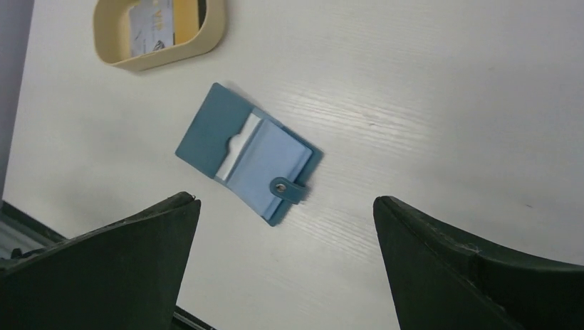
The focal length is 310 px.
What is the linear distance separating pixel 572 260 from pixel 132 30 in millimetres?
571

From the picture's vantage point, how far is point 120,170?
1.488ft

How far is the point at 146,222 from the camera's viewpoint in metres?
0.10

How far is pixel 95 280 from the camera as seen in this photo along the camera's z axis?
71 mm

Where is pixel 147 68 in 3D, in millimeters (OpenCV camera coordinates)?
(-205, -136, 429)

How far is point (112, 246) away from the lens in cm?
8.1

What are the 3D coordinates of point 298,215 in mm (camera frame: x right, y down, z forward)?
(7, 58, 354)

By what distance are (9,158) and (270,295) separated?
55.4cm

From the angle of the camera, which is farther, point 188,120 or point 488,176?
point 188,120

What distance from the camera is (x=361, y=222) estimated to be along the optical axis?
32.9cm

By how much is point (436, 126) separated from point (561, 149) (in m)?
0.10

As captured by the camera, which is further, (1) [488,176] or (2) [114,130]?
(2) [114,130]

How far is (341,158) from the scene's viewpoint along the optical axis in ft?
1.10

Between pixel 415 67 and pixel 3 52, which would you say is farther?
pixel 3 52

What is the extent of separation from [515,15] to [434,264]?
0.30 meters

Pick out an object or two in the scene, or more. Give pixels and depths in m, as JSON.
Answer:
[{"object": "table", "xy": [285, 199], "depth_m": 0.330}]

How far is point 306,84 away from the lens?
1.143 ft

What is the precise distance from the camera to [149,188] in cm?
43.4
